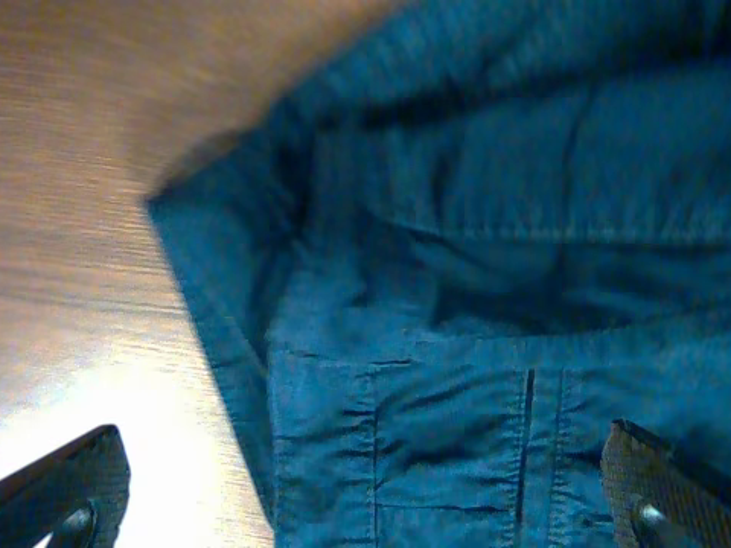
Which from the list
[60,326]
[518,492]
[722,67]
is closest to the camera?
[722,67]

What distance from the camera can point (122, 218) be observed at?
0.224 m

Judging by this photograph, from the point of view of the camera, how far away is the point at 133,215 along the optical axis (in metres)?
0.224

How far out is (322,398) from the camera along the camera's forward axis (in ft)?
0.688

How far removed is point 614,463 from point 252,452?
0.177 meters

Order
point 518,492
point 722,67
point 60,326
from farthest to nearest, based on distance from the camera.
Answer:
point 60,326, point 518,492, point 722,67

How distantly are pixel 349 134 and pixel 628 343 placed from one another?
0.460ft

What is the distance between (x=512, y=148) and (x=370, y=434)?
0.132 m

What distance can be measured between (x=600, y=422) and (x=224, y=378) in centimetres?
16.4

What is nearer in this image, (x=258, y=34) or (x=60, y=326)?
(x=258, y=34)

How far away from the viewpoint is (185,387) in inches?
9.16

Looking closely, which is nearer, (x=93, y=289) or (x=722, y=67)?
(x=722, y=67)

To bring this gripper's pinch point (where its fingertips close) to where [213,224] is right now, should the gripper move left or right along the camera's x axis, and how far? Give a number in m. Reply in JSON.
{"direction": "left", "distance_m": 0.064}

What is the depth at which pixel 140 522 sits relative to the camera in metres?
0.245

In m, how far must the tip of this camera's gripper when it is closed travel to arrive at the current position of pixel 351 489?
0.135

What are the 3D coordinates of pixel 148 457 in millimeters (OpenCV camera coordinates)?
(-106, 89, 240)

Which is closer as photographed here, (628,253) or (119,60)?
(628,253)

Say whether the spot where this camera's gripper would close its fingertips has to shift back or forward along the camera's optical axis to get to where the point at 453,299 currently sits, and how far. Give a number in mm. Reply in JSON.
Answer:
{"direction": "forward", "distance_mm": 107}

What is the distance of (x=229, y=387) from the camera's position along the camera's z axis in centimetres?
22.7

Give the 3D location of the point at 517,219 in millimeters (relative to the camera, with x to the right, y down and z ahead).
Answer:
(60, -22, 196)

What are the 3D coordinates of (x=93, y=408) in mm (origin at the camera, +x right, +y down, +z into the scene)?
(-132, 65, 239)

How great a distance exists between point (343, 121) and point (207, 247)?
0.079 m

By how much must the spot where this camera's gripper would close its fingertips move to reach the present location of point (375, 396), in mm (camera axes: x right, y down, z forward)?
(5, 18, 114)

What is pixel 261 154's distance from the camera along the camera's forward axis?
0.697 ft

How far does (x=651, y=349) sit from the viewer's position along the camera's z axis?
0.634 feet

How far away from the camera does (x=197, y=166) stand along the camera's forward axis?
0.218m

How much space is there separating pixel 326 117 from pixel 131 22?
95mm
